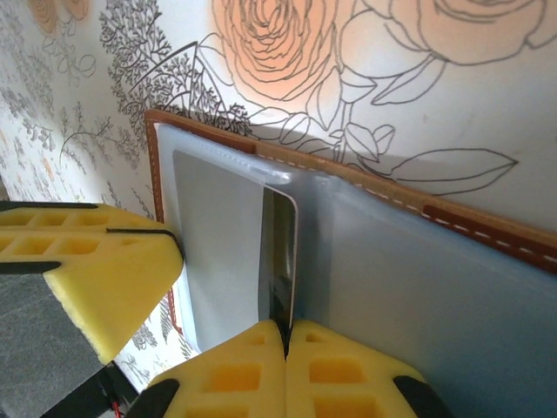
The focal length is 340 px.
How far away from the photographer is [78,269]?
0.301ft

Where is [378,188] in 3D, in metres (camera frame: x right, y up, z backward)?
(0.020, 0.004, -0.069)

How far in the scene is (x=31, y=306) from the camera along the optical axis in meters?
0.089

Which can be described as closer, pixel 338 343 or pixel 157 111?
pixel 338 343

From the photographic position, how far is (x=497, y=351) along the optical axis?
59 mm

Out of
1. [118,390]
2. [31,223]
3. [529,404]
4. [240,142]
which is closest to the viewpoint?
[529,404]

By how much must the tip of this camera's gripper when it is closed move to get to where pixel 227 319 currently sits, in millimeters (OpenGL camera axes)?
(-20, -4, -28)

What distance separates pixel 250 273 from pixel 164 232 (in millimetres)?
38

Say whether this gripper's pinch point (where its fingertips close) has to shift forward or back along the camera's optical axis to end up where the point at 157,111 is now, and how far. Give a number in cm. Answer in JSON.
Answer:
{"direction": "forward", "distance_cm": 2.3}

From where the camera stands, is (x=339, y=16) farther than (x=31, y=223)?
No

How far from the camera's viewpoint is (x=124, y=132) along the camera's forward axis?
0.465ft

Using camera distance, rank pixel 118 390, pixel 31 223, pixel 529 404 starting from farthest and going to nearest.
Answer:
pixel 118 390 > pixel 31 223 > pixel 529 404

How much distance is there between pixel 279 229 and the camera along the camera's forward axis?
83 mm

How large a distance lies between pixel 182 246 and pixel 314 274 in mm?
66

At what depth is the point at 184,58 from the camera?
0.098m

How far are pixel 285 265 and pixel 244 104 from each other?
42 mm

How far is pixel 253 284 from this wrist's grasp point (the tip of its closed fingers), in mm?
18

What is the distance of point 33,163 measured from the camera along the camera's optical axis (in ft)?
0.932

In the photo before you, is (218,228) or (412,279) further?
(218,228)

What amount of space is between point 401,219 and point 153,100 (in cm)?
9.4

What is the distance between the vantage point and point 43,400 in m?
0.100

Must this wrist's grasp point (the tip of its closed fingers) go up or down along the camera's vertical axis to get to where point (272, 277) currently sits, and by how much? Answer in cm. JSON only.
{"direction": "up", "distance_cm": 1.7}

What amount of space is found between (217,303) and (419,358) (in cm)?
7.6

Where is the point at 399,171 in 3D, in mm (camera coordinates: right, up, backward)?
(23, 7, -65)

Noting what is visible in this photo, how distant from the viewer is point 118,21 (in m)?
0.115

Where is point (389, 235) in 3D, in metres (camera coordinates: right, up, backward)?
(0.021, -0.005, -0.067)

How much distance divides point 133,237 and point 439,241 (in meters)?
0.094
